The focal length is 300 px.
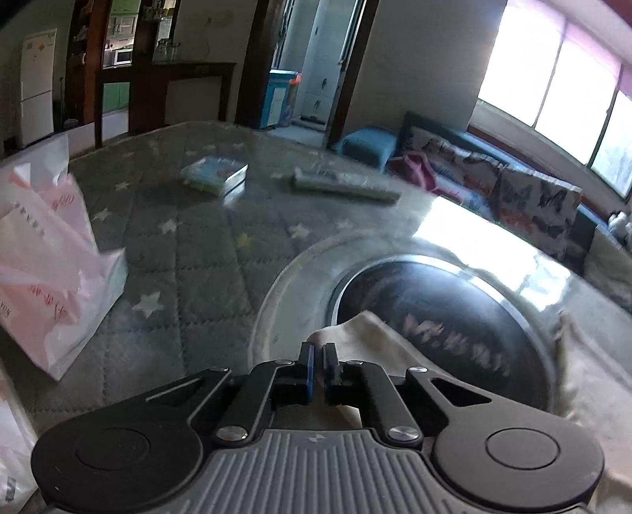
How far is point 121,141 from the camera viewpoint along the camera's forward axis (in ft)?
1.351

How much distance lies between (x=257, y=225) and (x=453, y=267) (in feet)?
0.745

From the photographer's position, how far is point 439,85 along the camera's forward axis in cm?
142.8

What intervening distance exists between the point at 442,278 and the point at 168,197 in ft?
1.048

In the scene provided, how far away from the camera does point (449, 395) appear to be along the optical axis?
0.086 meters

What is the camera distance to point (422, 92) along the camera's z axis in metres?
1.487

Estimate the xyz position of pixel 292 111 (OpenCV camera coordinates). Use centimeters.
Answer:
(-30.8, -204.2, 318.3)

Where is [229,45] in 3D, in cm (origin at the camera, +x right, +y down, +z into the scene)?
(-64.3, -169.8, 156.9)

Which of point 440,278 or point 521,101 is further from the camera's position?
point 521,101

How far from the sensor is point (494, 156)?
1452 mm

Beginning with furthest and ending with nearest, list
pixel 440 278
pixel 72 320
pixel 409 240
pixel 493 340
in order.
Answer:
pixel 409 240, pixel 440 278, pixel 493 340, pixel 72 320

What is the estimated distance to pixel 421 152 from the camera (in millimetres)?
1480

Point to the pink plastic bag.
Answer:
[51,273]

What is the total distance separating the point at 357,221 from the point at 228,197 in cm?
15.4

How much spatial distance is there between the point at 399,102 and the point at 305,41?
240.8cm

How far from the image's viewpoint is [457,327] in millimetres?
248

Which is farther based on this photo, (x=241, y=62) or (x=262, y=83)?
(x=262, y=83)

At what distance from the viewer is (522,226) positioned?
1.428 metres
